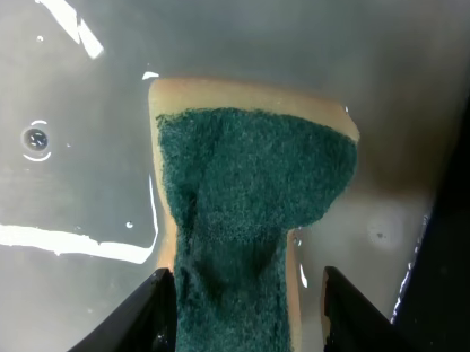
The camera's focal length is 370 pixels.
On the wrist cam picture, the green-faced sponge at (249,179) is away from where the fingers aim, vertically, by 3.1 cm up.
